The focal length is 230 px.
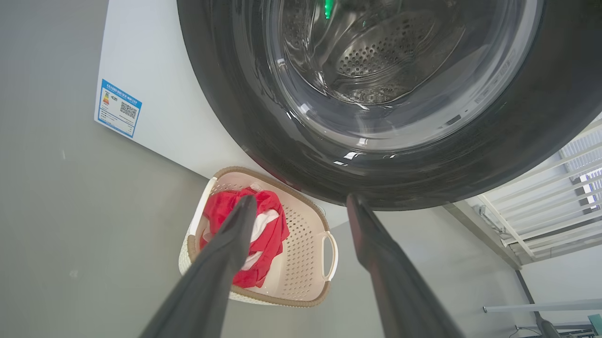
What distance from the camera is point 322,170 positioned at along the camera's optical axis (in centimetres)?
38.4

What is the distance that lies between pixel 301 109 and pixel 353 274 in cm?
55.6

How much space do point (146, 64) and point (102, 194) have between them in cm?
24.7

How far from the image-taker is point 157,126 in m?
0.428

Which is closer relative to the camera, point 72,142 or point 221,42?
point 221,42

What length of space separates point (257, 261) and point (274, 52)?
1.091ft

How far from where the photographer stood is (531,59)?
0.258m

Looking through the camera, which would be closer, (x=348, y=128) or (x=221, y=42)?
(x=221, y=42)

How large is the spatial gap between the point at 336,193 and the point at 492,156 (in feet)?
0.754

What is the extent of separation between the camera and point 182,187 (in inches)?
19.68

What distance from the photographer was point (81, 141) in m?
0.423

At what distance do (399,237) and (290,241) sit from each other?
0.649 m

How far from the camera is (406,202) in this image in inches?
14.25

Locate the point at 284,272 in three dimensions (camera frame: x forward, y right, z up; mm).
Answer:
(519, -34, -249)

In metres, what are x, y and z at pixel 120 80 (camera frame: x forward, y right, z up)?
(0.365, -0.290, 0.134)

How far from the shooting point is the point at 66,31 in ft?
1.636

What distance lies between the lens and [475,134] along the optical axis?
1.063 feet

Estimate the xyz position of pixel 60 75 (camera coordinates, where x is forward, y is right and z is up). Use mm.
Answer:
(449, -490, 179)

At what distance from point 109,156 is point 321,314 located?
0.584 metres

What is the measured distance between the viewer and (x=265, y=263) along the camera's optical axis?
0.405 m

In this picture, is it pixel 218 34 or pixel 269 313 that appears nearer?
pixel 218 34

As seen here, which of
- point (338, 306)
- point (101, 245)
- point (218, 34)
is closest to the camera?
point (218, 34)

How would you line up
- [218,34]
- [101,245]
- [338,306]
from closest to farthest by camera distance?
[218,34] < [101,245] < [338,306]
